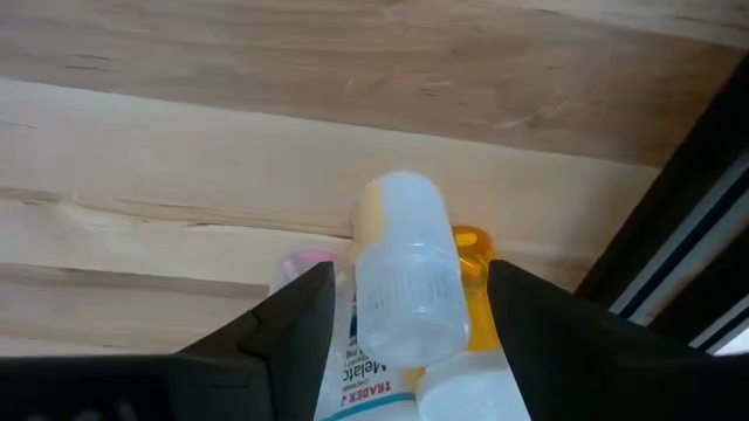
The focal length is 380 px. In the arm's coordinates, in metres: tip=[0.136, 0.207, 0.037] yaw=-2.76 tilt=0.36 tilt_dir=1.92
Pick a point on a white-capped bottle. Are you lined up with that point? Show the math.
White-capped bottle: at (403, 281)
Where the gripper would land: (419, 274)
Offset right in the picture ≈ -0.005 m
Offset up in the picture ≈ 0.001 m
Picture right, in the arm's axes = (cos(yaw), sin(yaw)) = (cos(-2.76), sin(-2.76)) = (-0.928, -0.372)
Picture up, in the arm's axes = (-sin(yaw), cos(yaw)) = (0.372, -0.928)
Move = offset right × picture right + offset up × picture up = -0.005 × (-0.928, -0.372) + 0.001 × (0.372, -0.928) = (0.005, 0.001) m
Target = tip + move = (0.136, 0.207) + (0.005, 0.001) = (0.141, 0.208) m
Length of the move = √(0.005² + 0.001²) = 0.005 m
Lined up (within 0.02 m)? 0.005 < 0.02, so yes
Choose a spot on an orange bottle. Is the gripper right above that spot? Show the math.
Orange bottle: at (475, 248)
Where the gripper would land: (419, 274)
Offset right in the picture ≈ 0.027 m
Offset up in the picture ≈ -0.027 m (measured in the arm's xy plane; from this camera angle, the point appears above the landing spot)
Picture right, in the arm's axes = (cos(yaw), sin(yaw)) = (cos(-2.76), sin(-2.76)) = (-0.928, -0.372)
Picture up, in the arm's axes = (-sin(yaw), cos(yaw)) = (0.372, -0.928)
Move = offset right × picture right + offset up × picture up = 0.027 × (-0.928, -0.372) + (-0.027) × (0.372, -0.928) = (-0.035, 0.015) m
Target = tip + move = (0.136, 0.207) + (-0.035, 0.015) = (0.101, 0.222) m
Length of the move = √((-0.035)² + 0.015²) = 0.038 m
Lined up (within 0.02 m)? 0.038 ≥ 0.02, so no
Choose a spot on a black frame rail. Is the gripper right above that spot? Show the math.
Black frame rail: at (691, 222)
Where the gripper would land: (419, 274)
Offset right in the picture ≈ 0.100 m
Offset up in the picture ≈ -0.007 m (measured in the arm's xy plane; from this camera angle, the point appears above the landing spot)
Picture right, in the arm's axes = (cos(yaw), sin(yaw)) = (cos(-2.76), sin(-2.76)) = (-0.928, -0.372)
Picture up, in the arm's axes = (-sin(yaw), cos(yaw)) = (0.372, -0.928)
Move = offset right × picture right + offset up × picture up = 0.100 × (-0.928, -0.372) + (-0.007) × (0.372, -0.928) = (-0.095, -0.031) m
Target = tip + move = (0.136, 0.207) + (-0.095, -0.031) = (0.041, 0.176) m
Length of the move = √((-0.095)² + (-0.031)²) = 0.100 m
Lined up (within 0.02 m)? 0.100 ≥ 0.02, so no
